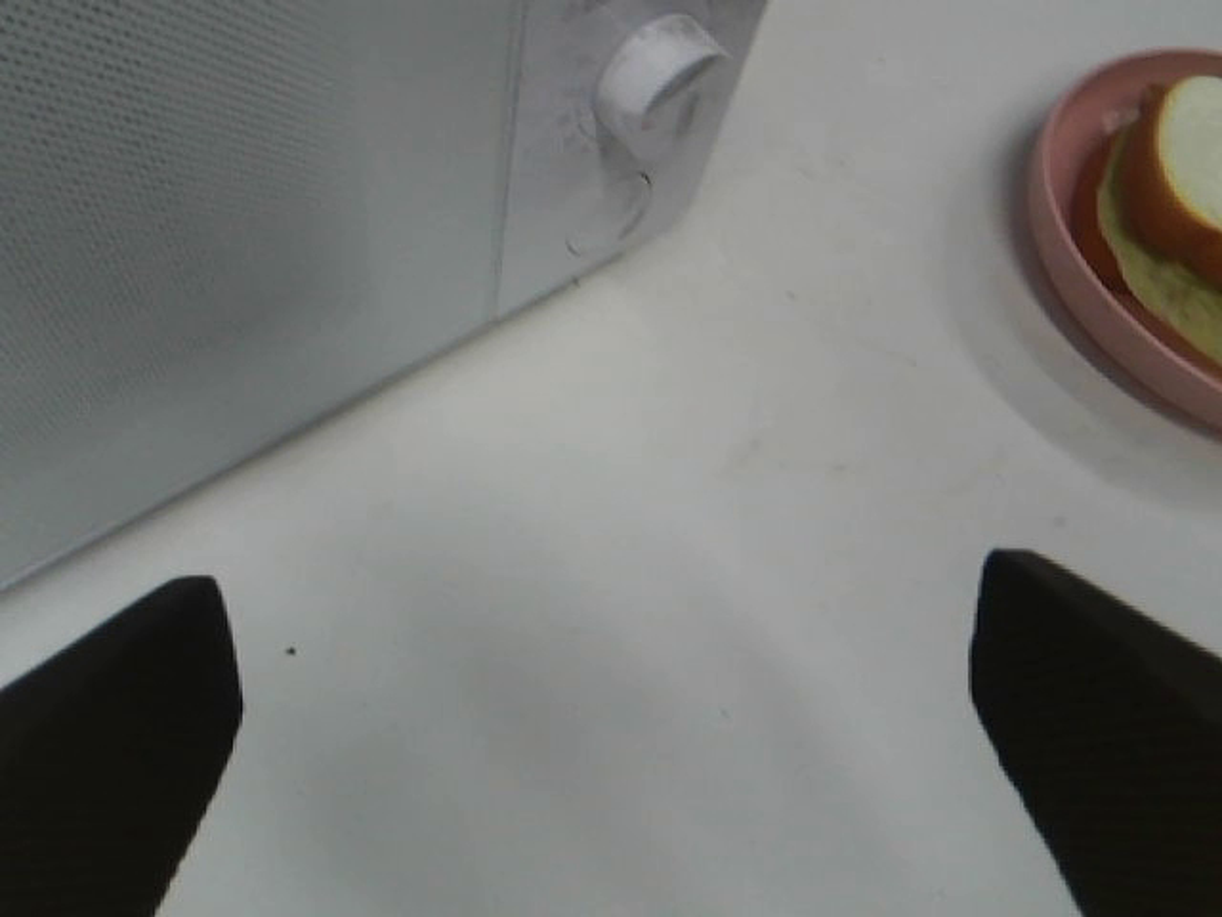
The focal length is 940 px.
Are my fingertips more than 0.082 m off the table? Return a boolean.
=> True
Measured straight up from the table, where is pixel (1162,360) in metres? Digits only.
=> 0.030
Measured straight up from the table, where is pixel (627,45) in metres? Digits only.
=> 0.119
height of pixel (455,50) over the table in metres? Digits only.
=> 0.140
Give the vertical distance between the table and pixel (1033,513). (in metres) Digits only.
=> 0.000
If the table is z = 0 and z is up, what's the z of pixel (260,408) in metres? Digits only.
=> 0.035
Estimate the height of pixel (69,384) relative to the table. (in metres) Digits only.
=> 0.086
